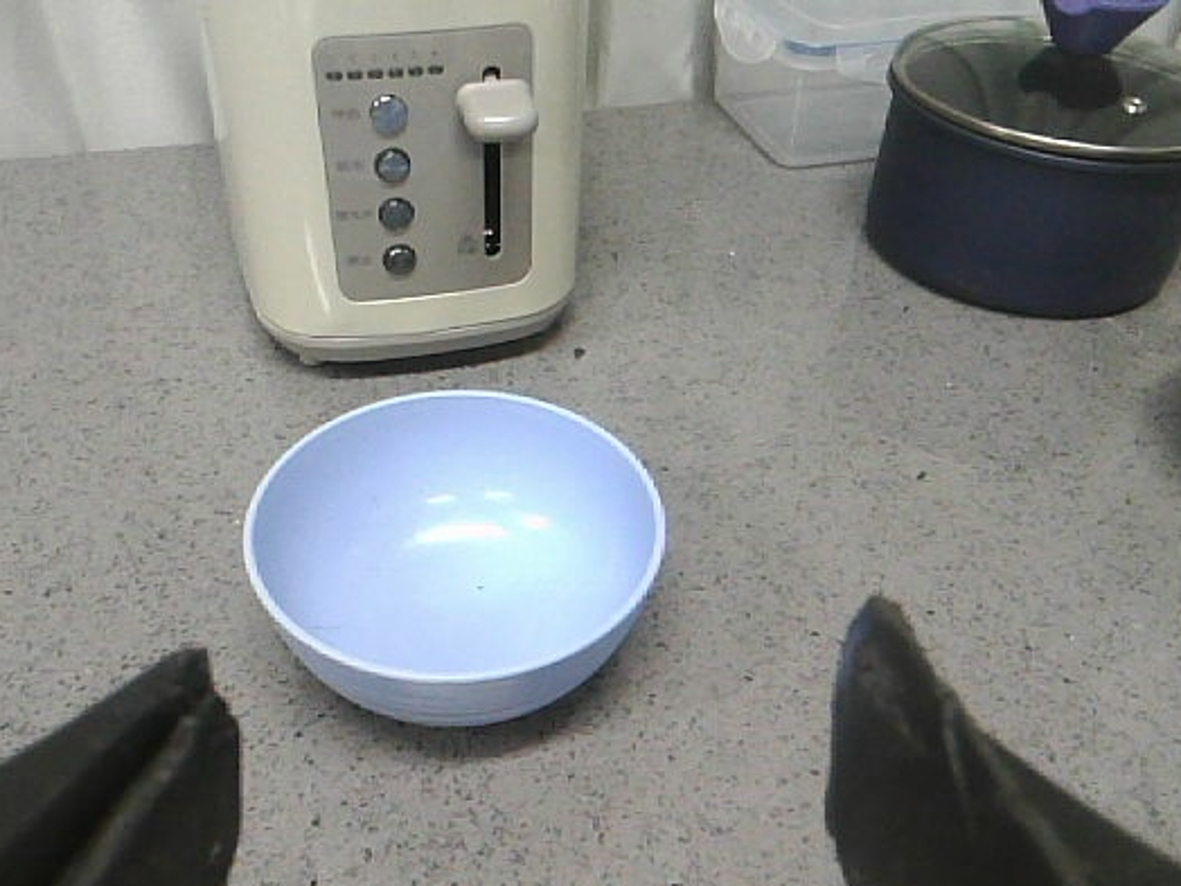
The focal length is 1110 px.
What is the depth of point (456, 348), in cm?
50.0
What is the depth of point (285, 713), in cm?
36.6
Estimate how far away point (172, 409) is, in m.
0.482
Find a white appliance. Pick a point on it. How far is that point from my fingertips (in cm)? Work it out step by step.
Where the fingertips would meet: pixel (553, 811), depth ≈ 11.6 cm
White appliance: pixel (400, 136), depth ≈ 42.5 cm
Ahead = object depth − fingertip depth = 42.5 − 11.6 = 30.9 cm
Right of the fingertips ≈ -6.0 cm
Down from the fingertips ≈ -17.0 cm
Total distance = √(ahead² + right² + down²) = √(30.9² + (-6.0)² + (-17.0)²) = 35.8 cm
